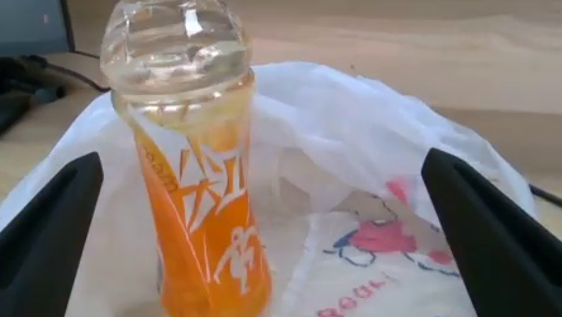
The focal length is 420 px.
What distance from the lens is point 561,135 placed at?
44.6cm

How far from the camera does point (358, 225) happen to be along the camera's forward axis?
329 millimetres

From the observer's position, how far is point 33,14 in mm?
434

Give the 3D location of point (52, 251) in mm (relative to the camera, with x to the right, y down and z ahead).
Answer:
(-49, 20, 82)

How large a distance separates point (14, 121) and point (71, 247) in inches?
21.18

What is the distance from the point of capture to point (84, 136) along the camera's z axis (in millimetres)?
218

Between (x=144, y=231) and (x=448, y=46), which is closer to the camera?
(x=144, y=231)

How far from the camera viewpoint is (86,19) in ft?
1.87

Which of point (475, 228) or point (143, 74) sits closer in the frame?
point (475, 228)

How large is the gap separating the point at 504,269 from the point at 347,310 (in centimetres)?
18.7

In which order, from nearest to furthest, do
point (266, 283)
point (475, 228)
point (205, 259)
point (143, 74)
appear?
1. point (475, 228)
2. point (143, 74)
3. point (205, 259)
4. point (266, 283)

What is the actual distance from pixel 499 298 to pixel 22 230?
0.10m

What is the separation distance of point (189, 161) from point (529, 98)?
0.45m

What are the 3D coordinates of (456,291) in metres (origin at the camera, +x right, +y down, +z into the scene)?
(0.110, 0.085, 0.272)

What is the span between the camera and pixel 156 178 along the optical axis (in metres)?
0.17

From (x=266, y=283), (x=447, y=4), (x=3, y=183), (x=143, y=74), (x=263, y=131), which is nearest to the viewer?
(x=143, y=74)

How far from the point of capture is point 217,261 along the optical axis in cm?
20.3

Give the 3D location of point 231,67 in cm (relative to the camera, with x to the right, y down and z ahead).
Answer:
(-2.1, -3.6, 16.4)

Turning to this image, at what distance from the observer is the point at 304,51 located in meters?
0.53

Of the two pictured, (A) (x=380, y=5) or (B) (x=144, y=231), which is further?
(A) (x=380, y=5)

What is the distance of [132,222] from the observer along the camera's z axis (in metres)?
0.27

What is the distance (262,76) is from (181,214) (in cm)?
15.1

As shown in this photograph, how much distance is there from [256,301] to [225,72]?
5.27 inches
